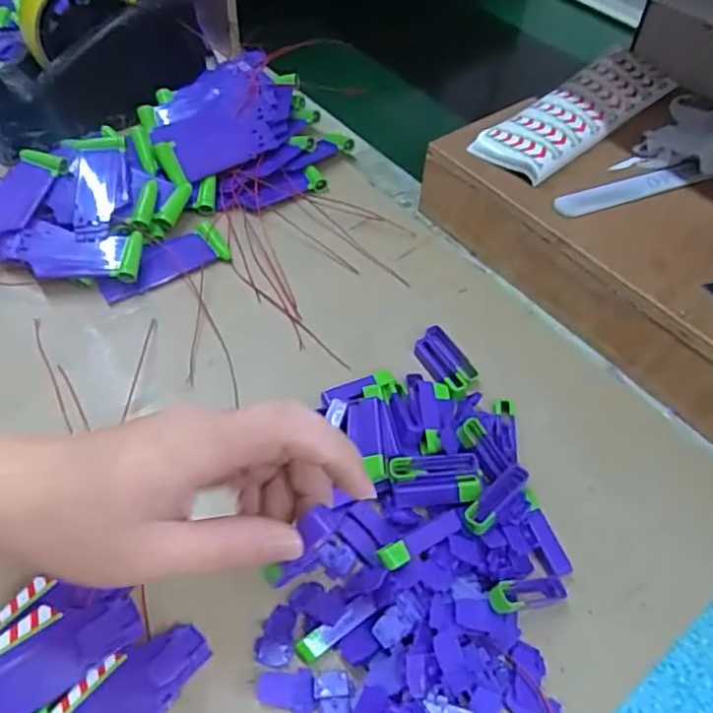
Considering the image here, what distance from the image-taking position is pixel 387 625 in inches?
11.03

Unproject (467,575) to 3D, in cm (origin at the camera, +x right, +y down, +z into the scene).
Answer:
(5.3, 10.5, 29.4)

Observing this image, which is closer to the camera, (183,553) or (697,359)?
(183,553)

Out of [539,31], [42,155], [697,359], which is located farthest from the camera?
[539,31]

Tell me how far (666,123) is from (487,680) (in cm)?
40.4

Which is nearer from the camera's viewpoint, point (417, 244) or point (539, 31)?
point (417, 244)

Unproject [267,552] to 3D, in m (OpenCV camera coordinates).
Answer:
(-0.034, 0.074, 0.231)

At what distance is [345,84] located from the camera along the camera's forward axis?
58.4 centimetres

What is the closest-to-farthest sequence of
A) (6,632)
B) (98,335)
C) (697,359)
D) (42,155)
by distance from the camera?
(6,632) < (697,359) < (98,335) < (42,155)

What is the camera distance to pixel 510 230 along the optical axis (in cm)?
41.2

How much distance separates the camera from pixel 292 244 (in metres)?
0.445

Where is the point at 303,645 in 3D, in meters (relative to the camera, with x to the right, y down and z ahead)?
(-0.024, 0.133, 0.281)

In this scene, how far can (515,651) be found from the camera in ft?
0.917

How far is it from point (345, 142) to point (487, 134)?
136 mm

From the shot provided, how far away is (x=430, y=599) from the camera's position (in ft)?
0.916

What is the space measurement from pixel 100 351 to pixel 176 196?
131mm

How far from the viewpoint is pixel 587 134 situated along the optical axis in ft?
1.405

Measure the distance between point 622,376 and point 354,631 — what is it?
0.232m

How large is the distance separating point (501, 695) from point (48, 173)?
1.407ft

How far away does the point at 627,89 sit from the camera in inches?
18.08

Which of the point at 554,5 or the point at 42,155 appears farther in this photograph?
the point at 554,5

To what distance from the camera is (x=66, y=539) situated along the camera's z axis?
0.217 meters

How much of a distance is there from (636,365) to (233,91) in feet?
1.193
